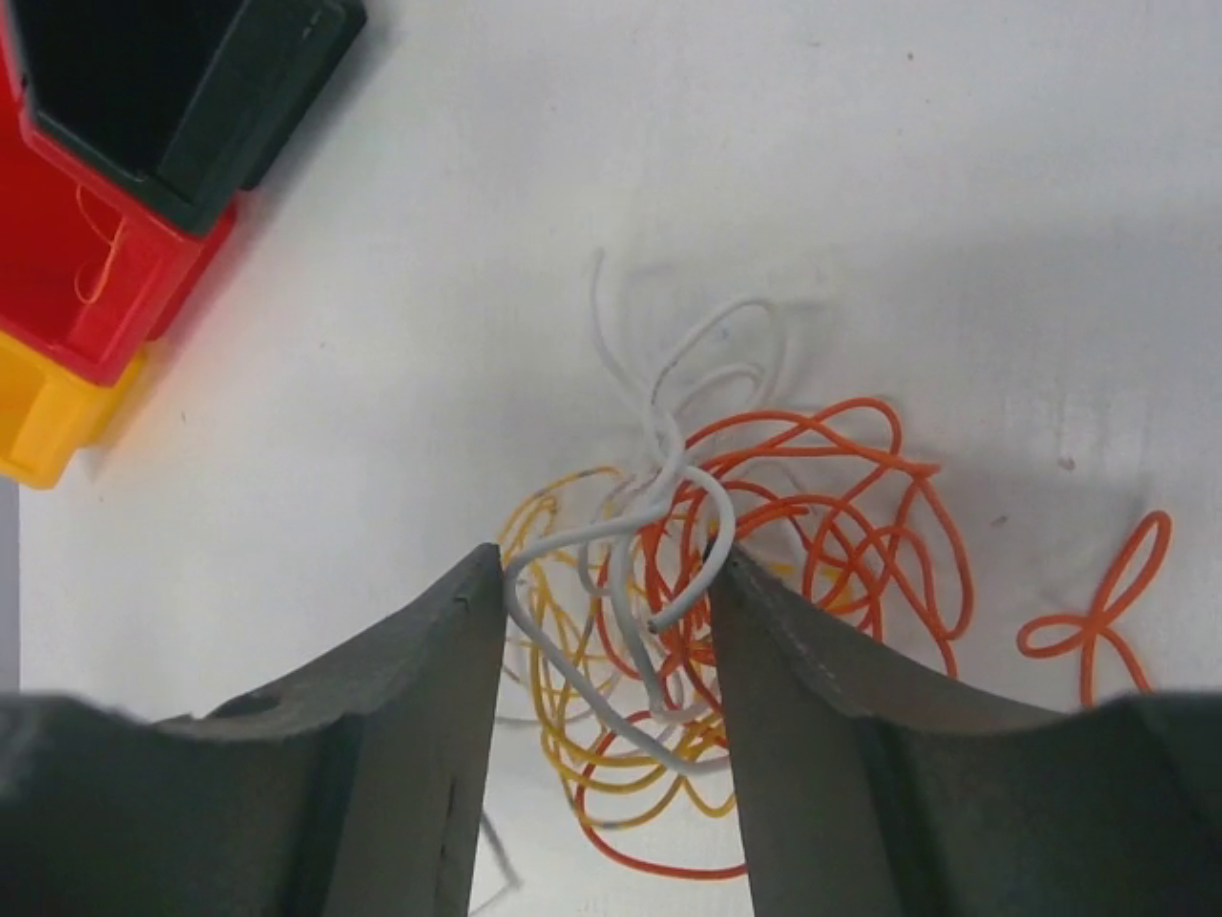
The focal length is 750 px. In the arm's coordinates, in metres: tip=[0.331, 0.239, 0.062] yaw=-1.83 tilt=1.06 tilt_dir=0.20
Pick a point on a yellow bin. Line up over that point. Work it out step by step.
Yellow bin: pixel (52, 411)
Going straight down, the gripper lands at: (688, 546)
Offset right in the picture ≈ -0.384 m
Offset up in the picture ≈ 0.052 m
Picture right, in the arm's axes = (cos(yaw), sin(yaw)) = (cos(-1.83), sin(-1.83)) = (-0.256, -0.967)
Picture up, in the arm's axes = (-sin(yaw), cos(yaw)) = (0.967, -0.256)
Move = offset right × picture right + offset up × picture up = -0.384 × (-0.256, -0.967) + 0.052 × (0.967, -0.256) = (0.149, 0.358) m
Goal = tip + move = (0.331, 0.239) + (0.149, 0.358) = (0.480, 0.597) m
Length of the move = √(0.149² + 0.358²) = 0.388 m
Lined up before the move (within 0.02 m)? 0.388 ≥ 0.02, so no
